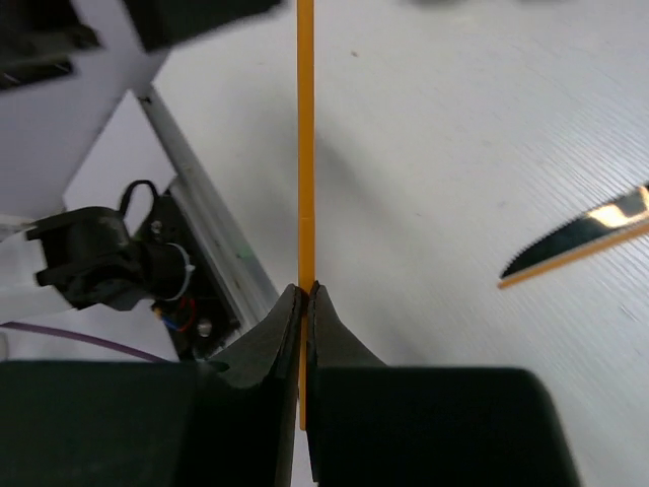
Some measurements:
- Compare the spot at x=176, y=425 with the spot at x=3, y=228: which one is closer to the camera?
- The spot at x=176, y=425
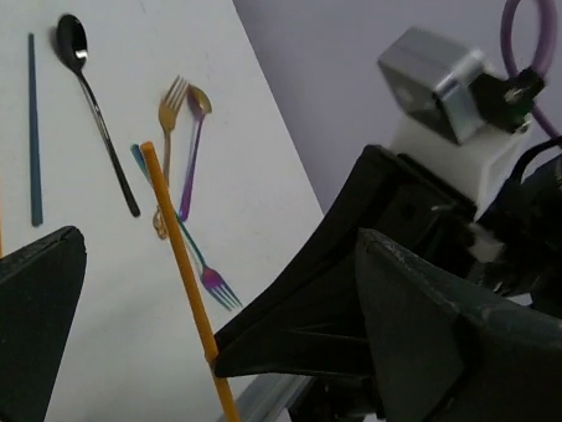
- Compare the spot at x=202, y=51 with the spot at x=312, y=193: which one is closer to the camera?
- The spot at x=202, y=51
